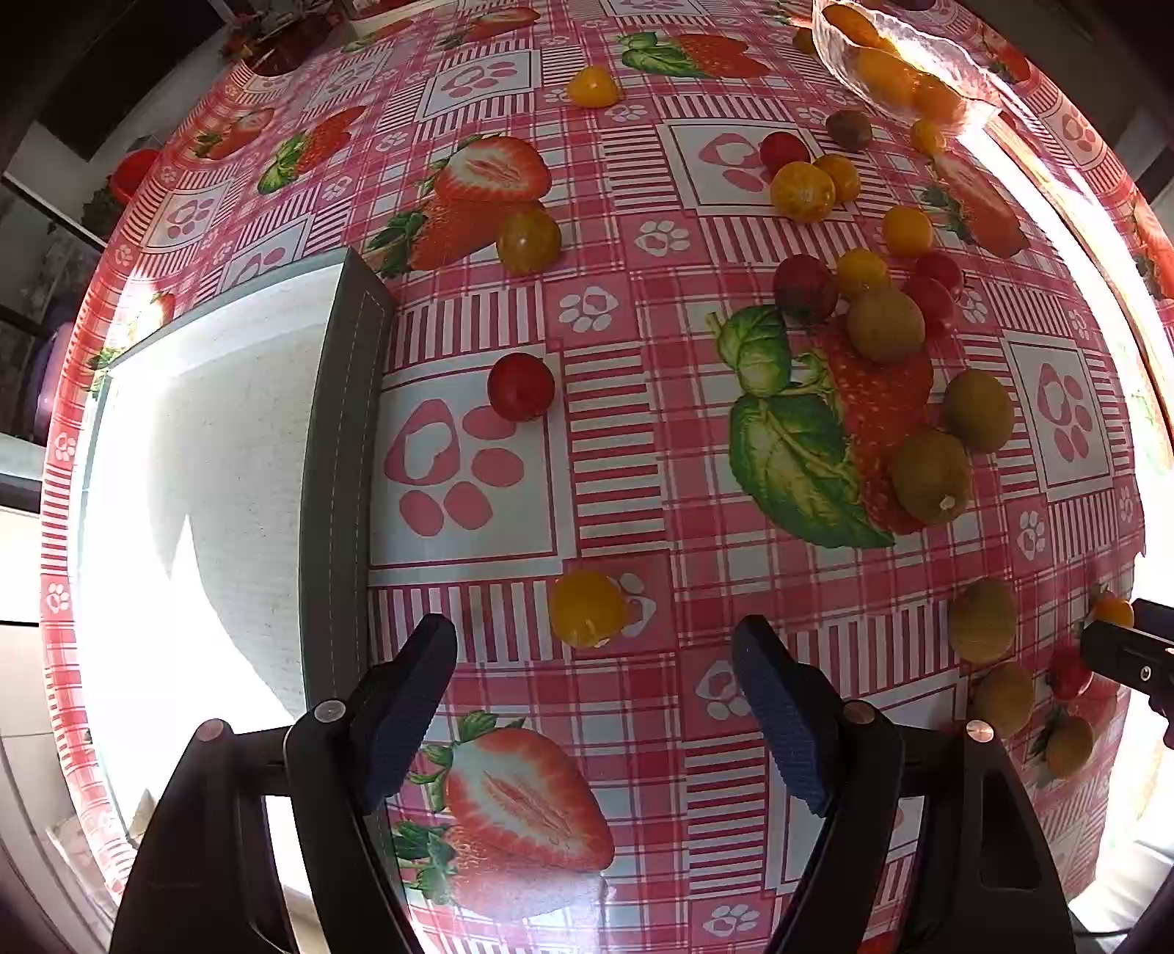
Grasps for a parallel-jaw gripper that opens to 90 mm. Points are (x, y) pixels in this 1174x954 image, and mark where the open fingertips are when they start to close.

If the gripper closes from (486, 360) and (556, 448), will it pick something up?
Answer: Yes

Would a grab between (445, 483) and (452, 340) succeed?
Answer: No

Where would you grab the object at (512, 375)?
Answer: [[469, 434], [582, 358]]

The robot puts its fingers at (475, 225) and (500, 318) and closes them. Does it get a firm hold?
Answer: No

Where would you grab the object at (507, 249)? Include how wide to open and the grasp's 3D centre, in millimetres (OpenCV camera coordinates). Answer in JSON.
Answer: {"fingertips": [[473, 276], [593, 233]], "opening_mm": 45, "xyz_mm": [-21, -87, 142]}

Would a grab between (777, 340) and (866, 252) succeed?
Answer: Yes

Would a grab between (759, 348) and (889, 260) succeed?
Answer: Yes

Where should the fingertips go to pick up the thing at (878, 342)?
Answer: [[817, 393], [869, 236]]

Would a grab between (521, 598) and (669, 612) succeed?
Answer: Yes

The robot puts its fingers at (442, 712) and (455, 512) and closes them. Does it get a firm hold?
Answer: No

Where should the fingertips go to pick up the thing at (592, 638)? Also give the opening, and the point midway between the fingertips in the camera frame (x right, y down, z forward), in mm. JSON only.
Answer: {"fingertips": [[522, 605], [668, 608]], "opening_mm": 40, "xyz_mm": [1, 29, 121]}

